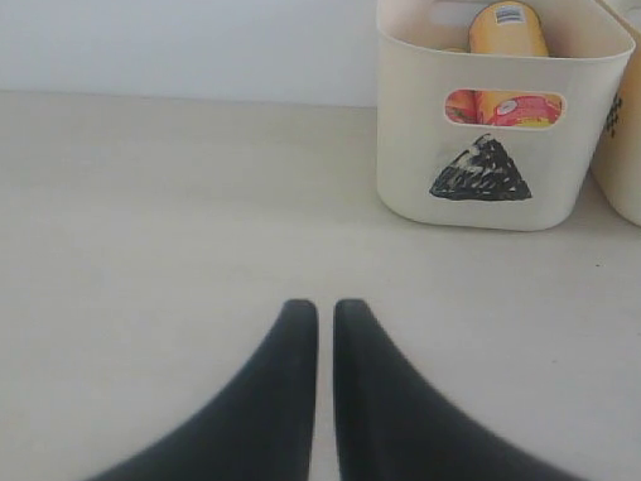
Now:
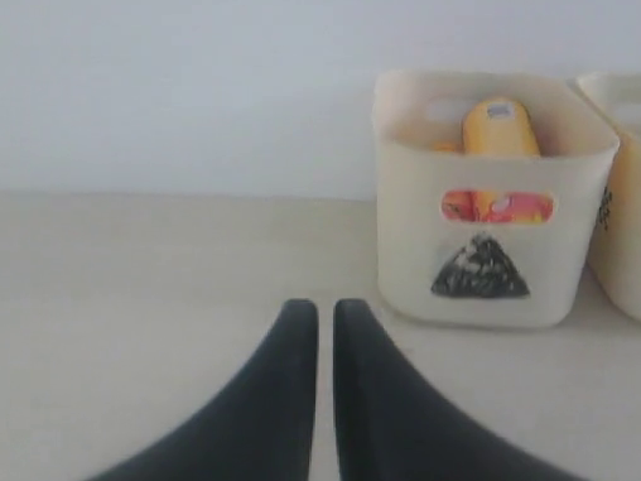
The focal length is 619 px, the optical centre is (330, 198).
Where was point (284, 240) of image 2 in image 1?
[284, 147]
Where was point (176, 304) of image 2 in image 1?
[175, 207]
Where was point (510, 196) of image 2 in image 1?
[517, 98]
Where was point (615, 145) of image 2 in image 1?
[630, 48]
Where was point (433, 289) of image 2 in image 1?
[432, 191]
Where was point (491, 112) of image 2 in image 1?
[500, 16]
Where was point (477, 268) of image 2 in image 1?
[479, 170]
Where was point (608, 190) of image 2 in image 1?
[619, 96]
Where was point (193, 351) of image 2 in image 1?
[193, 251]
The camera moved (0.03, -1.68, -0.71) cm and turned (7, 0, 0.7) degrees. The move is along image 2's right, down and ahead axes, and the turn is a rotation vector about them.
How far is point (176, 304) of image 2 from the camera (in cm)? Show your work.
In image 1: (175, 207)
Lens distortion: small
With the camera's turn undone = (175, 207) rotated by (-7, 0, -0.7) degrees = (174, 285)
Parallax in y = 285 - 304 = -19 px
Pixels from centre = 285 - 198 = 87 px
Depth = (focal length · move down - pixels from centre · move ahead) / parallax = (619 · (-1.68) - 87 · (-0.71)) / (-19) = (-1039.92 - (-61.77)) / (-19) = -978.15 / (-19) = 51.5 cm
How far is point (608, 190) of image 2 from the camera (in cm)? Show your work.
In image 1: (619, 96)
Lens distortion: small
With the camera's turn undone = (619, 96) rotated by (-7, 0, -0.7) degrees = (615, 169)
Parallax in y = 169 - 190 = -21 px
Pixels from centre = 169 - 198 = -29 px
Depth = (focal length · move down - pixels from centre · move ahead) / parallax = (619 · (-1.68) - (-29) · (-0.71)) / (-21) = (-1039.92 - 20.59) / (-21) = -1060.51 / (-21) = 50.5 cm
